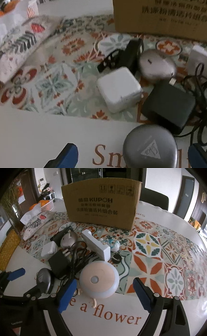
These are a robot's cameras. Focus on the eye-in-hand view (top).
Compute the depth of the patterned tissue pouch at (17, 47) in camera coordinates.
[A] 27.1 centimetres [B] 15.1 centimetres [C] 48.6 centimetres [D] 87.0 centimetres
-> [A]
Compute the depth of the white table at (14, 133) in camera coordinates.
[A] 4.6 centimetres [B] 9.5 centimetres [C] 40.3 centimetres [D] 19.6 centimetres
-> [D]
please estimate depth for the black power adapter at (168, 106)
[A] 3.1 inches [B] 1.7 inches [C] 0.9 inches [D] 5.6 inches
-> [D]
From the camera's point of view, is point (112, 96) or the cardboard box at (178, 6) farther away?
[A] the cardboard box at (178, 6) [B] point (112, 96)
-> [A]
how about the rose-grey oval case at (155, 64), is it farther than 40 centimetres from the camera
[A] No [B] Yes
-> [A]
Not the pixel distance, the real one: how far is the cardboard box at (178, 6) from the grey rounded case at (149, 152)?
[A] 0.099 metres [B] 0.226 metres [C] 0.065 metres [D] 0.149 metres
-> [B]
